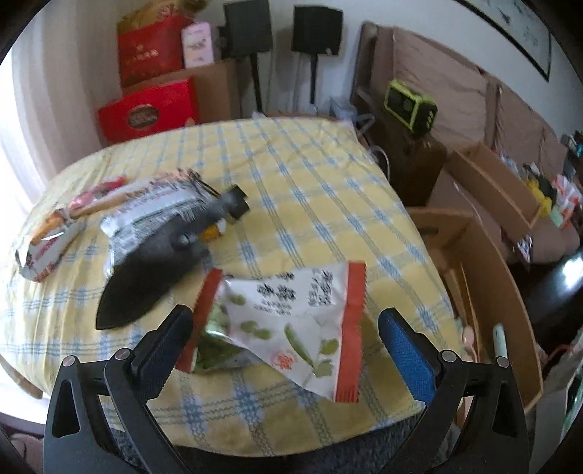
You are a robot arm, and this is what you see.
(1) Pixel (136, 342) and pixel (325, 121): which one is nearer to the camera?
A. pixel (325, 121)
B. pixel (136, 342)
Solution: B
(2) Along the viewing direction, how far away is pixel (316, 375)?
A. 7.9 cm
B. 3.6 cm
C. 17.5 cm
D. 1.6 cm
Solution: A
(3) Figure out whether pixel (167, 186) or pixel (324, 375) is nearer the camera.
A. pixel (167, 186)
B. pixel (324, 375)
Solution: B
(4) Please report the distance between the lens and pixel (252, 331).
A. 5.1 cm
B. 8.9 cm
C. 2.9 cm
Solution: B
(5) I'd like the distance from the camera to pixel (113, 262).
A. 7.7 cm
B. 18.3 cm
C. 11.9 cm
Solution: C
